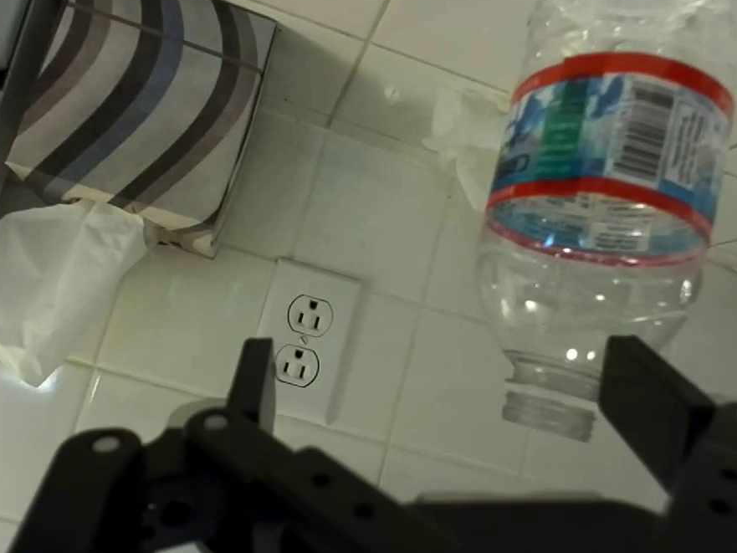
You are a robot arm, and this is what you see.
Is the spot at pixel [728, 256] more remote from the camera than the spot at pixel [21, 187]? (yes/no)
yes
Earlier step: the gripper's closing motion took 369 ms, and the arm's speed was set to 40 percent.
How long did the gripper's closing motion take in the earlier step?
The gripper's closing motion took 369 ms.
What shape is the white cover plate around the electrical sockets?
Rectangular
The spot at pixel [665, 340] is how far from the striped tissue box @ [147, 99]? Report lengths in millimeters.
~289 mm
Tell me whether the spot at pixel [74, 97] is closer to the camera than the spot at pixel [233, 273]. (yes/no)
yes
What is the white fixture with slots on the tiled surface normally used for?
Plugging in electrical devices
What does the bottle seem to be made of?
The bottle seems to be made of clear plastic.
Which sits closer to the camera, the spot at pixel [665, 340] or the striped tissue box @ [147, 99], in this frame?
the spot at pixel [665, 340]
